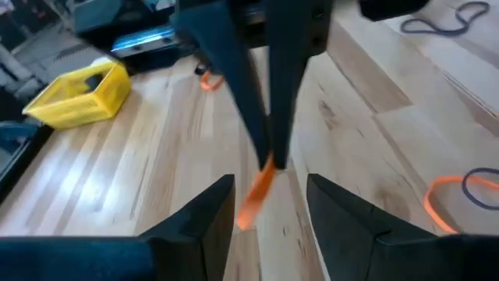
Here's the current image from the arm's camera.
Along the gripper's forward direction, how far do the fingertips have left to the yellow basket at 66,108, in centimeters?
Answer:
About 30.4 centimeters.
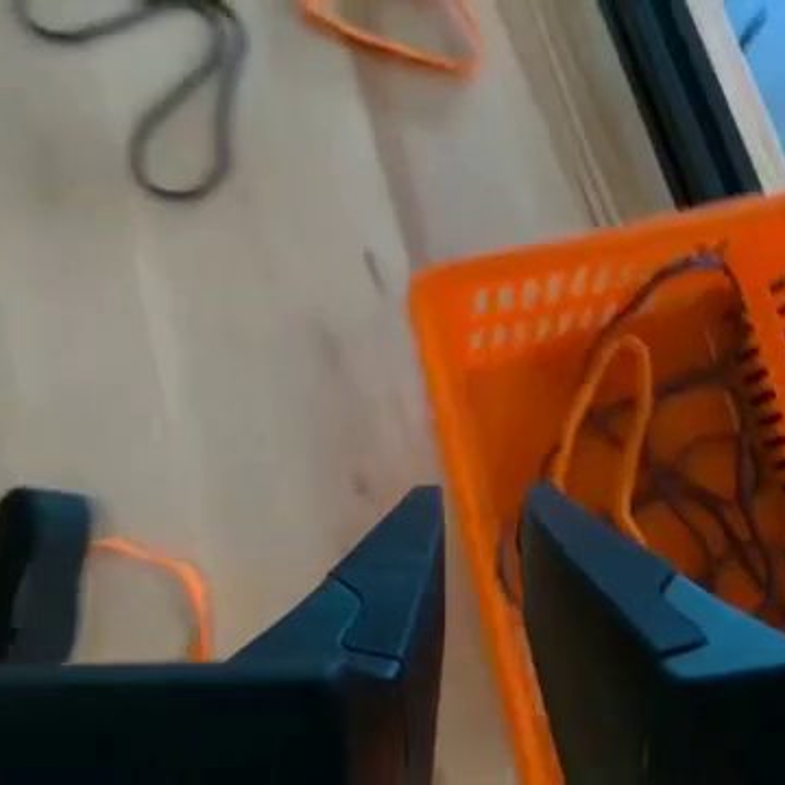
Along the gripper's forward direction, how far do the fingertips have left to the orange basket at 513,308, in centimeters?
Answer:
About 9.7 centimeters.
